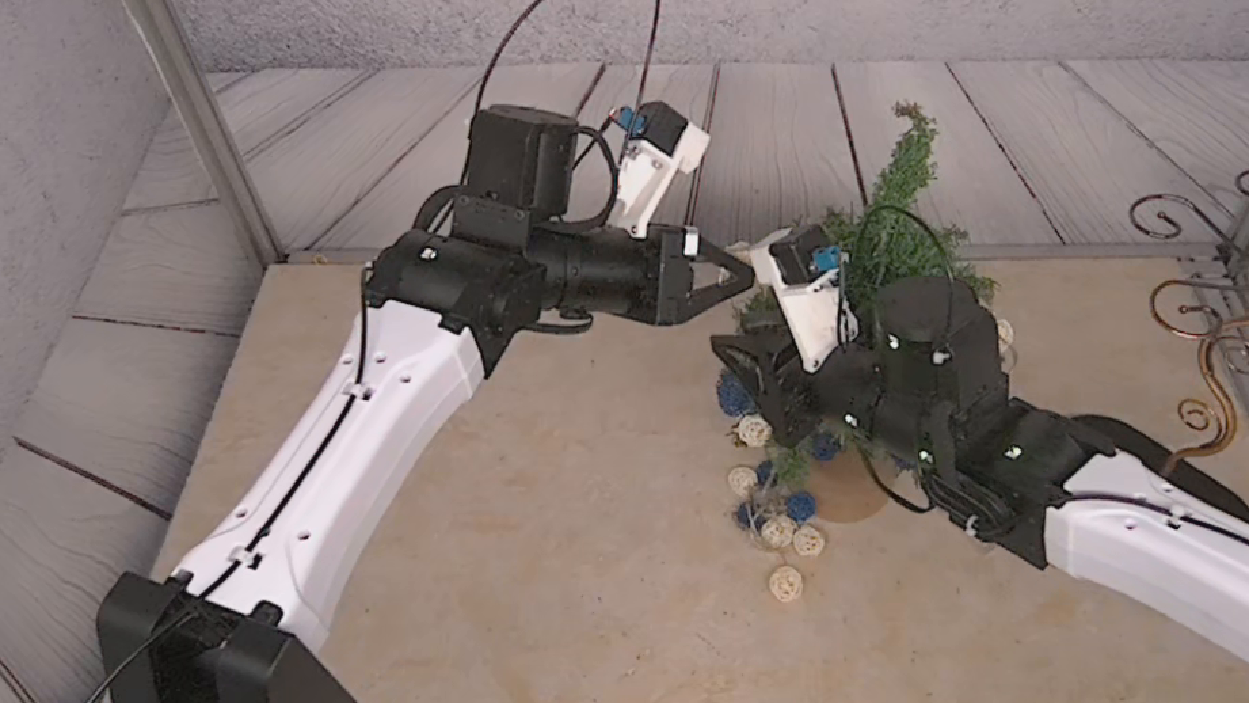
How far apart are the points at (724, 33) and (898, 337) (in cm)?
56.6
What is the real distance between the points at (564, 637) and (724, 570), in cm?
16.0
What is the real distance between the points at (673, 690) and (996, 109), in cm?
69.6
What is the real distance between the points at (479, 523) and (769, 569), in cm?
29.0
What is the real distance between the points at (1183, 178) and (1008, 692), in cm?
65.1
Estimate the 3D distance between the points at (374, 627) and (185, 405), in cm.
34.6
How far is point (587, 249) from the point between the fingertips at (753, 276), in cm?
14.0
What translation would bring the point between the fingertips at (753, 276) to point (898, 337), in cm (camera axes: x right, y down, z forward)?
7.6, 4.3, -14.9
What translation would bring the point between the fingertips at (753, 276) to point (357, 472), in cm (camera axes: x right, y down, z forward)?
-20.4, 10.8, -24.9
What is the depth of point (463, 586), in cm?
96.1
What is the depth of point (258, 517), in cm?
47.5
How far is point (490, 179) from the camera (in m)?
0.603
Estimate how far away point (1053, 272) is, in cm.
122.6
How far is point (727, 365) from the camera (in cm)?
75.0
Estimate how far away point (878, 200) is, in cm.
75.3
